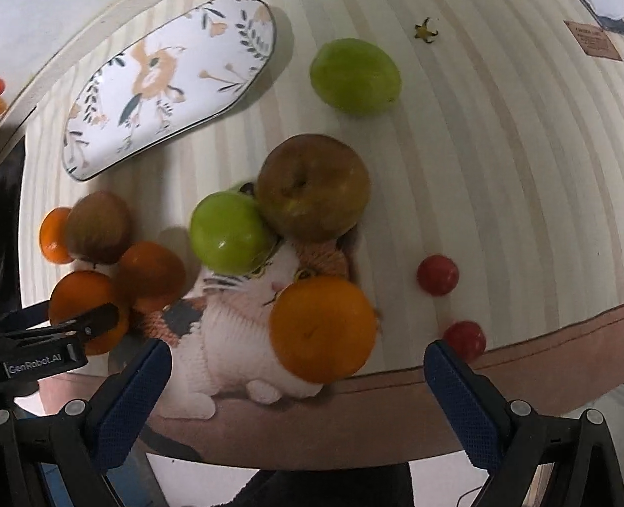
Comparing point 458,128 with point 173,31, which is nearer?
point 458,128

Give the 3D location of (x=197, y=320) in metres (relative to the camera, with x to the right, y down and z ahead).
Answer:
(-0.092, 0.054, 0.232)

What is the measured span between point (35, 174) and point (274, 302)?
1.443 feet

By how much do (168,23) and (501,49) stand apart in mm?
327

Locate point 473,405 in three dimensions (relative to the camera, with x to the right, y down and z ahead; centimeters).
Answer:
(4.9, 4.5, 7.5)

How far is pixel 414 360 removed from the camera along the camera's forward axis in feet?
0.63

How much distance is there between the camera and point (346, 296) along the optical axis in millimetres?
169

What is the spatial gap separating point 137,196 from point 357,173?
0.21m

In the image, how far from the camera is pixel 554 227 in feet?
0.57

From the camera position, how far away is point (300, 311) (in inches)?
6.58

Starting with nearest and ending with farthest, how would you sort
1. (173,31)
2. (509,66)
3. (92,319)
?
(92,319) < (509,66) < (173,31)

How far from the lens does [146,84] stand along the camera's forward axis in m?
0.26

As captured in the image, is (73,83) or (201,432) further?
(73,83)

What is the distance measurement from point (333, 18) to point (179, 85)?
0.16 m

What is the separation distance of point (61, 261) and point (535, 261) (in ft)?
1.39

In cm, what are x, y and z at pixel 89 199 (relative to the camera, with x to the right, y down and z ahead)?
(-19.4, -4.8, 21.6)

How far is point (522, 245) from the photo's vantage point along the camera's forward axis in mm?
179

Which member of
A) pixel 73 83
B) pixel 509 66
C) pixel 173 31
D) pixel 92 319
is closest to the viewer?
pixel 92 319

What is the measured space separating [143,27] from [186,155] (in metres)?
0.25

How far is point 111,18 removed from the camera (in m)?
0.27

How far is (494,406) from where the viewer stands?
0.07 metres

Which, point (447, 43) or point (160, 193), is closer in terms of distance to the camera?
point (447, 43)

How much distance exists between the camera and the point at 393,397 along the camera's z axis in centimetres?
19.4
